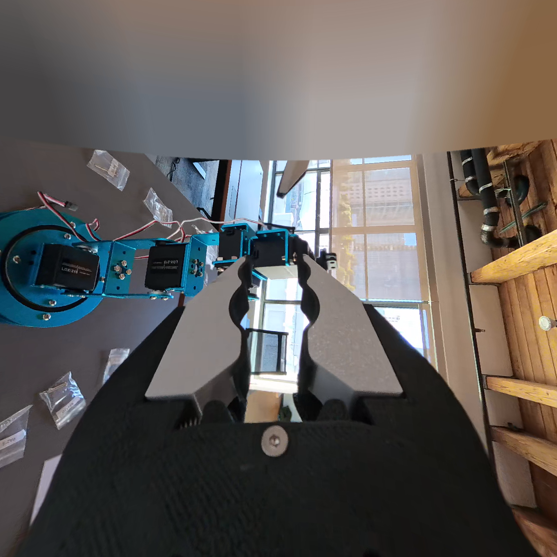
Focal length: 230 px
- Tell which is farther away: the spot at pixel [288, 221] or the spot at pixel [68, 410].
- The spot at pixel [288, 221]
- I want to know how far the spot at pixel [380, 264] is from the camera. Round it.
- 3.5 m
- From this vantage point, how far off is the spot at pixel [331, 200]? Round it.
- 4.0 m
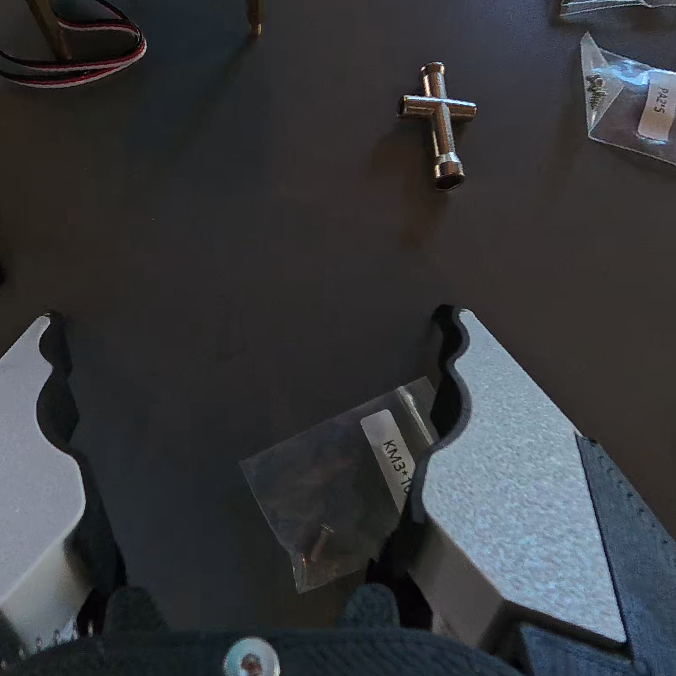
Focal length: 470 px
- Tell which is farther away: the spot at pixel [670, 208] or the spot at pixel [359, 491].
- The spot at pixel [670, 208]
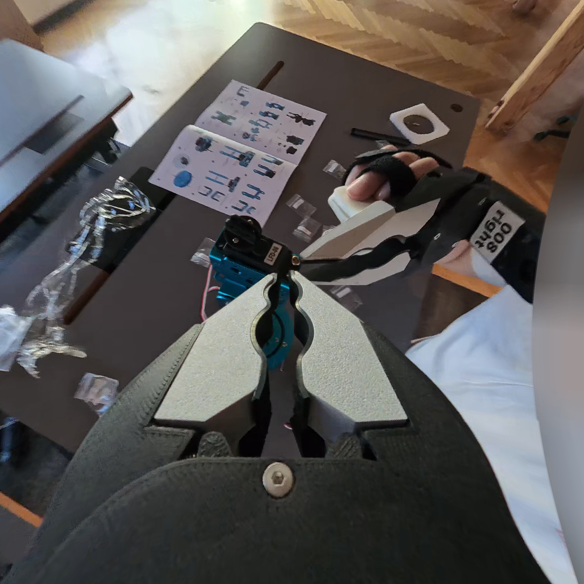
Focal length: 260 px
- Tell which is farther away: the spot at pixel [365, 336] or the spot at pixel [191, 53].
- The spot at pixel [191, 53]
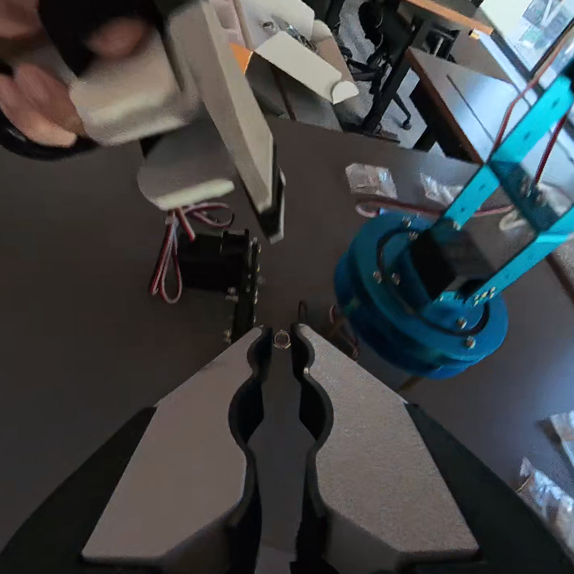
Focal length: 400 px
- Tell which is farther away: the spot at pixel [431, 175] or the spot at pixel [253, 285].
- The spot at pixel [431, 175]
